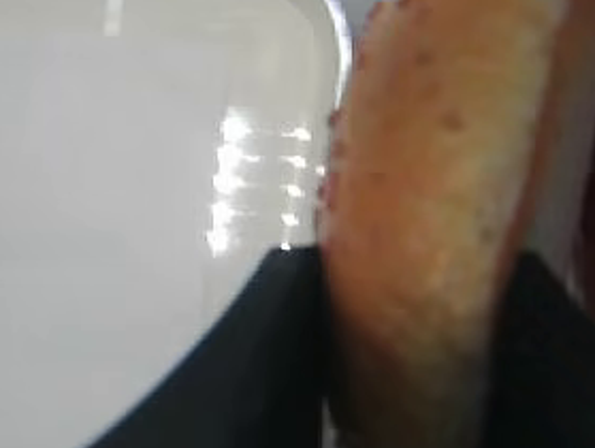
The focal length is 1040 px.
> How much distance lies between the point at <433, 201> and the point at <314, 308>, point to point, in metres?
0.019 m.
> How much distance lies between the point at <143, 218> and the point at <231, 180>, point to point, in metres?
0.022 m.
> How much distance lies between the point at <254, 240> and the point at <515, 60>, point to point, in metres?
0.147 m.
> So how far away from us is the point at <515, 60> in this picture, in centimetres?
10.1 cm.
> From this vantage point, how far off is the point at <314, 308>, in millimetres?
110 mm.
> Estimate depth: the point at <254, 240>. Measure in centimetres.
24.4 cm.
